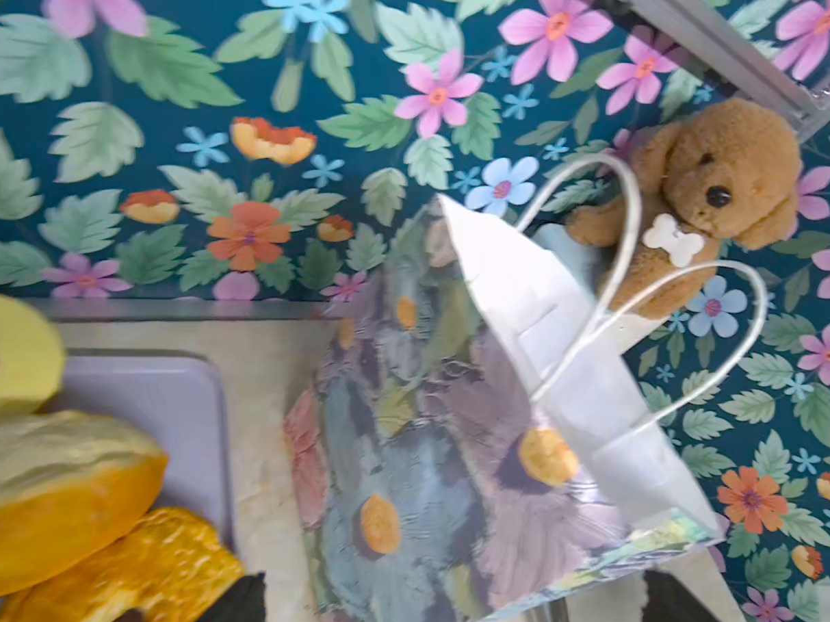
How far must you still advance to be level with the lavender tray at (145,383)? Give it in cm. Round it. Reply in plain English.
Something like 26 cm.

Identify whether the bag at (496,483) is left or right of the gripper in the image. Reply in plain English.
Right, I think.

From the wrist camera, does the lavender tray show up left or right of the gripper? Reply in plain English.
It's left for the lavender tray.

What forward advance puts the fingertips level with the bag? Give it in cm. Round it. Reply in plain English.
Looks like 11 cm.

